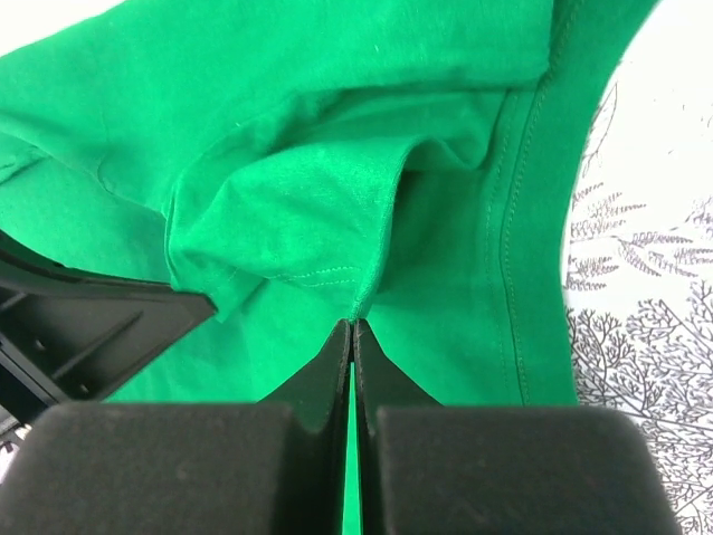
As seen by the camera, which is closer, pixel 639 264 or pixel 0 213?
pixel 639 264

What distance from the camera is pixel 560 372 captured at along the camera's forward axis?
0.541 ft

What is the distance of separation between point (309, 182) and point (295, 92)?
0.141 feet

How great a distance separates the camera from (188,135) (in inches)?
9.69

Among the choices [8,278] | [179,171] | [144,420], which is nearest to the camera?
[144,420]

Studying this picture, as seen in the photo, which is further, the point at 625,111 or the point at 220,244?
the point at 220,244

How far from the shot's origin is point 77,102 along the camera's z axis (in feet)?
0.967

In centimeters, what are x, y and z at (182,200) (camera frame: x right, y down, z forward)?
(-8.9, -3.4, 22.5)

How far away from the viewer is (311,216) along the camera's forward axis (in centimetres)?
18.5

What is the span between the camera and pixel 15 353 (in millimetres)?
194

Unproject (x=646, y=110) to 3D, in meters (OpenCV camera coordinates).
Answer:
(0.087, -0.047, 0.130)

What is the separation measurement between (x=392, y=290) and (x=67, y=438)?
16.8 cm

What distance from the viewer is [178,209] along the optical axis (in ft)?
0.738

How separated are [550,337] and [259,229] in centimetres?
13.0

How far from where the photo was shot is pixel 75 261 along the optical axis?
14.74 inches

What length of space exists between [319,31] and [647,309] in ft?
0.532

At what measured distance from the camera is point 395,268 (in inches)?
7.54

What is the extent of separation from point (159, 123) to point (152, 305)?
0.112 m

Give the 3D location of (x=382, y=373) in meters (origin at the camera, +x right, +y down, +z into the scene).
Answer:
(0.006, 0.023, 0.096)

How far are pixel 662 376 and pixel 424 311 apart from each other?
0.088 metres

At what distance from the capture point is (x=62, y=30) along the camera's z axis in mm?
276

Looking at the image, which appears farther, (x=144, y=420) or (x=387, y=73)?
(x=387, y=73)

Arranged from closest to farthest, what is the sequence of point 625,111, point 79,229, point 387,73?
point 625,111, point 387,73, point 79,229
